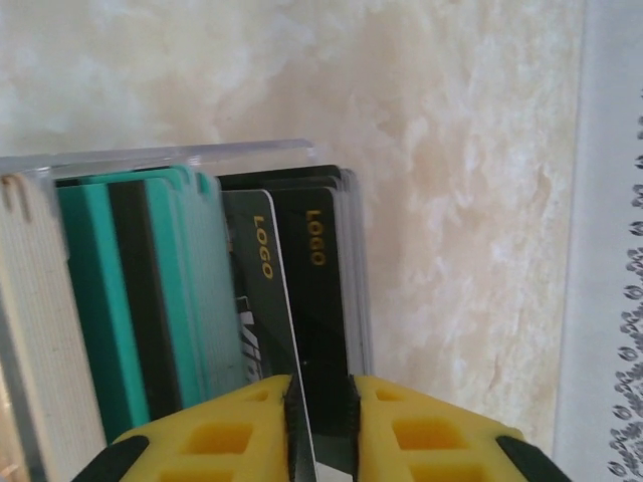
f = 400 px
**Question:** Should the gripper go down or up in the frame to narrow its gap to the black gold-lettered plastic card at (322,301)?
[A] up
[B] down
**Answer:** A

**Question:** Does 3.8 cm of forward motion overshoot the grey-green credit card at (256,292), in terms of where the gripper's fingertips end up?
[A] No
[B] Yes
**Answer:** B

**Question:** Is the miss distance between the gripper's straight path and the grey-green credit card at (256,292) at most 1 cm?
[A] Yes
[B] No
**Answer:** B

